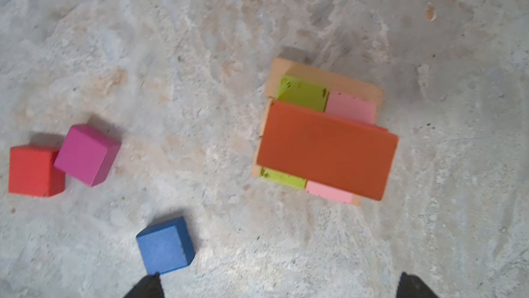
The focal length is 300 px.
- Move the jaws to point at the orange block at (336, 151): how far each way?
(A) left by 29 millimetres and up by 13 millimetres
(B) right by 29 millimetres and up by 13 millimetres
- B
- what's the side-to-side gap from the fingers to the magenta cube at (89, 149)
(A) right by 126 millimetres
(B) left by 126 millimetres
- B
- how much distance between gripper fingers and the blue cube at (166, 248)
(A) 204 millimetres
(B) 94 millimetres
(C) 138 millimetres
(D) 64 millimetres
- C
